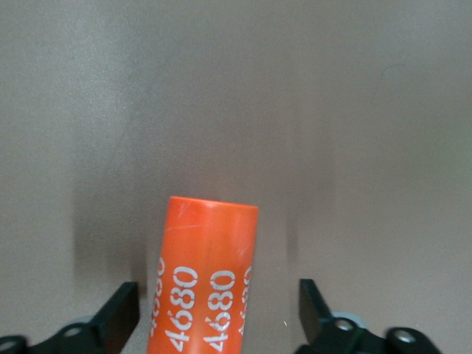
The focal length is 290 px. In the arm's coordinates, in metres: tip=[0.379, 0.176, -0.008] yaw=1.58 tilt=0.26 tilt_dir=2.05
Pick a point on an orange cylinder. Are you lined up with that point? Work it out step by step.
Orange cylinder: pixel (205, 261)
Spot straight below the gripper: (220, 288)
Offset right in the picture ≈ -0.012 m
Offset up in the picture ≈ 0.026 m
Picture right, in the arm's axes = (cos(yaw), sin(yaw)) = (cos(1.58), sin(1.58)) = (-0.009, 1.000)
Picture up, in the arm's axes = (-sin(yaw), cos(yaw)) = (-1.000, -0.009)
Move = offset right × picture right + offset up × picture up = -0.012 × (-0.009, 1.000) + 0.026 × (-1.000, -0.009) = (-0.026, -0.012) m
New position = tip + move = (0.379, 0.176) + (-0.026, -0.012) = (0.353, 0.164) m
Distance to move = √((-0.026)² + (-0.012)²) = 0.029 m
Lined up (within 0.02 m)? 0.029 ≥ 0.02, so no
